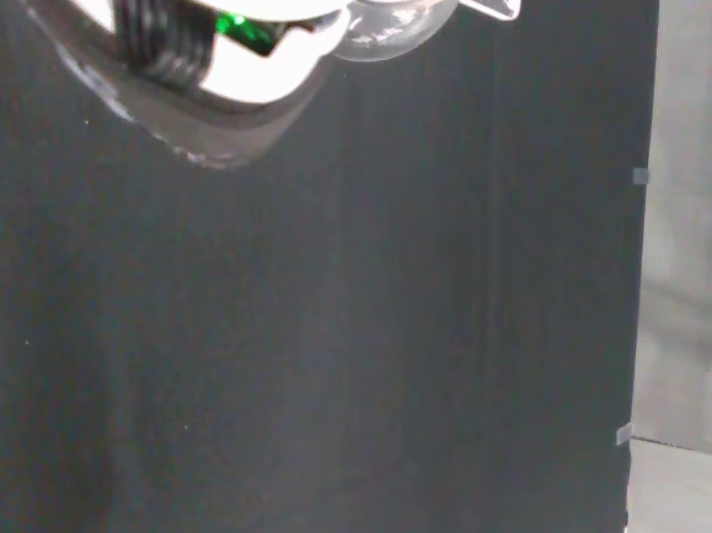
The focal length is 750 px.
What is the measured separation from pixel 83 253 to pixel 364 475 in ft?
0.848

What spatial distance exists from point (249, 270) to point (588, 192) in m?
0.423

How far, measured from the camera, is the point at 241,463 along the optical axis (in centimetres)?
42.7

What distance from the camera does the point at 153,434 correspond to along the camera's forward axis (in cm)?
38.2

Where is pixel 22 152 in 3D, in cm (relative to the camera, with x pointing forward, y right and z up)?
(32.1, -13.9, 4.8)

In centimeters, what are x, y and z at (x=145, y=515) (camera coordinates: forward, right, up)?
(38.3, -10.6, -12.6)

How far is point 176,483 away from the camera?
1.297 feet

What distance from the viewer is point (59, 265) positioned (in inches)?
13.28

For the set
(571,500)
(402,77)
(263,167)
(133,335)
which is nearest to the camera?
(133,335)

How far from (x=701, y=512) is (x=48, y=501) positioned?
3.534ft

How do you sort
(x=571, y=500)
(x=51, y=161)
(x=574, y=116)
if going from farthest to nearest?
(x=571, y=500)
(x=574, y=116)
(x=51, y=161)

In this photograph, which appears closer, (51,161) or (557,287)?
(51,161)

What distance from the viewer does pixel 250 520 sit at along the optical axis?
437 millimetres

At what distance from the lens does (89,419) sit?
355mm

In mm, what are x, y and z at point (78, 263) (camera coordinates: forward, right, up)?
(343, -125, 1)

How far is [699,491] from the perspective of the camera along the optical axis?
1.138 metres

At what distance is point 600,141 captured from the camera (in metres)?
0.730

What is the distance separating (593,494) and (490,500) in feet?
0.718

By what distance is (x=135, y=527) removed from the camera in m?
0.380

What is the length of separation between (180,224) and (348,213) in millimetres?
125

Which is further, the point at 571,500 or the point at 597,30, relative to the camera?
the point at 571,500

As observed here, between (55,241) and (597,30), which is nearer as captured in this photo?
(55,241)

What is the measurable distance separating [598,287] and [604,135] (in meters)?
0.152
